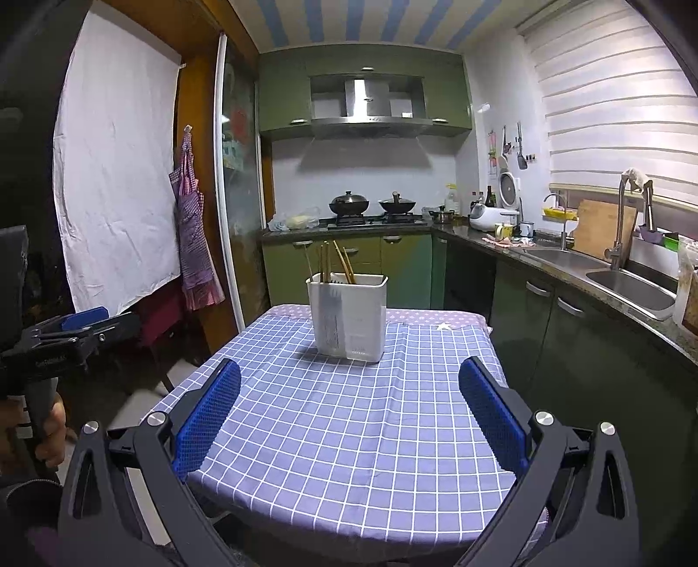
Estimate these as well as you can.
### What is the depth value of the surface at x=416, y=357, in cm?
50.6 cm

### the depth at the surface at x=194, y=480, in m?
0.244 m

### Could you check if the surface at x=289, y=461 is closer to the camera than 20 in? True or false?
true

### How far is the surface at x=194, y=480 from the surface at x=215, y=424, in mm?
296 mm

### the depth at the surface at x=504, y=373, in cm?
102.3 cm

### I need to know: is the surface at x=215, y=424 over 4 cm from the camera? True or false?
true

